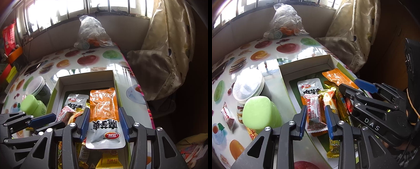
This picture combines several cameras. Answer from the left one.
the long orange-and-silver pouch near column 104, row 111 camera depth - 0.123 m
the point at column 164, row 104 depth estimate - 0.440 m
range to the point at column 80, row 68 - 0.278 m
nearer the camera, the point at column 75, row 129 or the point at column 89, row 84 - the point at column 75, row 129
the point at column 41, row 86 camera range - 0.155 m
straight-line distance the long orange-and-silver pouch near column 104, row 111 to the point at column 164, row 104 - 0.538 m
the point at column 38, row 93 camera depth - 0.149 m
